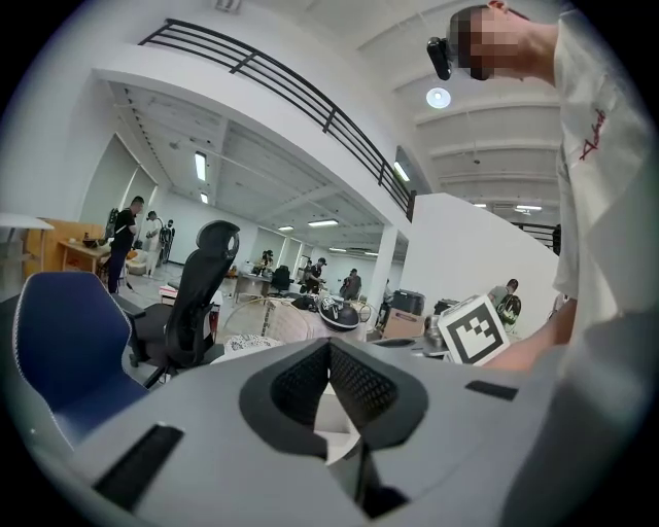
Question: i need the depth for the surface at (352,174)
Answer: 2.15 m

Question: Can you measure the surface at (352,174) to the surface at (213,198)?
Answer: 4.62 m

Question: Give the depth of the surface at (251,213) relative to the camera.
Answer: 5.26 m

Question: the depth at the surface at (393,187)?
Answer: 3.42 m

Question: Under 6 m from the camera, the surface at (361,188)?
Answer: Yes

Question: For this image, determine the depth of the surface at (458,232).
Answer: 2.97 m

